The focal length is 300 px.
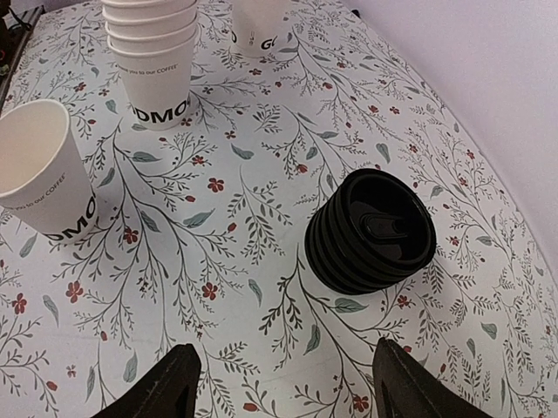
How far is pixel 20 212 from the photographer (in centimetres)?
15.2

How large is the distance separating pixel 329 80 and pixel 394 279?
1.051 ft

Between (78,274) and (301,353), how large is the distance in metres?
0.20

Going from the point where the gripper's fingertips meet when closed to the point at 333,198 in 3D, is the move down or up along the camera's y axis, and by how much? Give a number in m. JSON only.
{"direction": "up", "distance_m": 0.058}

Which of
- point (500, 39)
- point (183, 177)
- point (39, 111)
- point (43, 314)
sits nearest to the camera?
point (39, 111)

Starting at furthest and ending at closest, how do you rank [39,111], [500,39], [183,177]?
[500,39] → [183,177] → [39,111]

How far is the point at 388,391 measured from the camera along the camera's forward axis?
0.261 ft

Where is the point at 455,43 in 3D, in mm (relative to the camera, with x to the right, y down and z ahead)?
(319, -299, 419)

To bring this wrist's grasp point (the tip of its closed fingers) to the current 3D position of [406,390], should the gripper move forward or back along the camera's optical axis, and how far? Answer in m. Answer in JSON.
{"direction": "back", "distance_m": 0.029}

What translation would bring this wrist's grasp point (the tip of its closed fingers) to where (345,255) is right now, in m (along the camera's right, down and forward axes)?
(0.043, -0.019, 0.104)

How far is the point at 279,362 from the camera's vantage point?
0.22 m

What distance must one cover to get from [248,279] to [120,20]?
9.50 inches

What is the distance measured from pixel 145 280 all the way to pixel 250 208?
0.12 metres

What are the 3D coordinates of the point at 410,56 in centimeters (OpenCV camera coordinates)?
(27.1, -31.5, 52.5)

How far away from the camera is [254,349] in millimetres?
220

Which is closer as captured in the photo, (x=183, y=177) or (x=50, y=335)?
(x=50, y=335)

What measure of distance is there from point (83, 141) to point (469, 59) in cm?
60.0

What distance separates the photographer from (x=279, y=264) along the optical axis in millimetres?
260

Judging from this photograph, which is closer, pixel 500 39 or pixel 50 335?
pixel 50 335

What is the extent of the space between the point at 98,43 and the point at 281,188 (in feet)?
1.29

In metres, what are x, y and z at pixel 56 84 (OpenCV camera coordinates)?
(-0.321, -0.176, 0.316)

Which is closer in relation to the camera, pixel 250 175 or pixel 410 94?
pixel 250 175

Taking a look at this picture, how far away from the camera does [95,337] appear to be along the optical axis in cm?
19.5

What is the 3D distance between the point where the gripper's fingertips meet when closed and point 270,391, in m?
0.15

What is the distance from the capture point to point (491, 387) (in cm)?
22.9

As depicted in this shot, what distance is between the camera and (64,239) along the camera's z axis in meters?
0.21

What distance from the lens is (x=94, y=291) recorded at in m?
0.21
